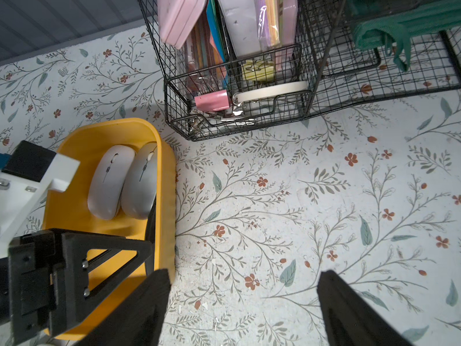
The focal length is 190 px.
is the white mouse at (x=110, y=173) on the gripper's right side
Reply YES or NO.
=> NO
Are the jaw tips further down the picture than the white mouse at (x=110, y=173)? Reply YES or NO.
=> YES.
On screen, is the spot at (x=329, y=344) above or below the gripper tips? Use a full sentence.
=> In the picture, the spot at (x=329, y=344) is below the gripper tips.
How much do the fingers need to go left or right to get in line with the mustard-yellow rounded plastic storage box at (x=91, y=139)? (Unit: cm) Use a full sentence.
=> Centering the tool tip on the mustard-yellow rounded plastic storage box at (x=91, y=139) calls for a sideways translation of 23.5 cm left.
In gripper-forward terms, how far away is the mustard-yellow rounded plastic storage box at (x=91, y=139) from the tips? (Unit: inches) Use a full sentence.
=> To be level with the mustard-yellow rounded plastic storage box at (x=91, y=139), the gripper must still advance 8.5 in.
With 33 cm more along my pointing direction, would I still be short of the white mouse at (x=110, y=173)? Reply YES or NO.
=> NO
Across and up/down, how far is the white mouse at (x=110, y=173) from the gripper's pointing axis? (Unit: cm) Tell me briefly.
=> Move 20.7 cm left and 5.0 cm down.
